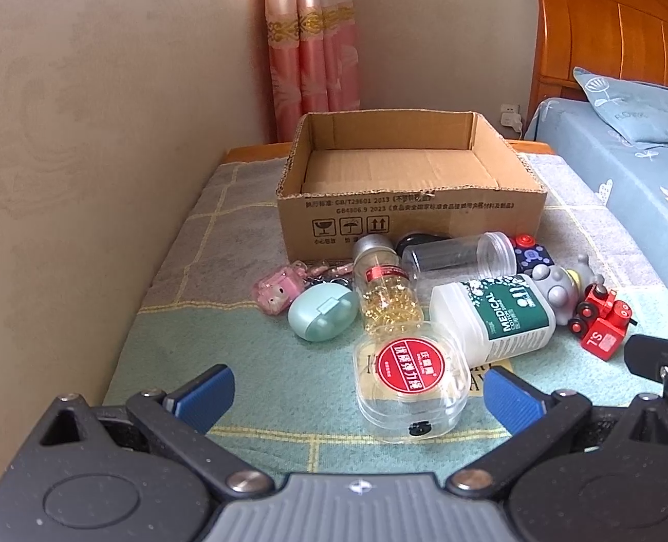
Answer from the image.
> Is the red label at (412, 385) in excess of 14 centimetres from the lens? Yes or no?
yes
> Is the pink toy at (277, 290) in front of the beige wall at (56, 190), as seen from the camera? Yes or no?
no
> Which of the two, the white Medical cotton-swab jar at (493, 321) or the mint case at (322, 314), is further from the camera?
the mint case
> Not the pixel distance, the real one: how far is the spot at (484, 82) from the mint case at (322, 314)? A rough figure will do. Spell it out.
one hundred forty-five centimetres
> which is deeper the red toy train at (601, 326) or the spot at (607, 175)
the spot at (607, 175)
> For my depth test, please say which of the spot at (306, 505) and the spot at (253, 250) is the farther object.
the spot at (253, 250)
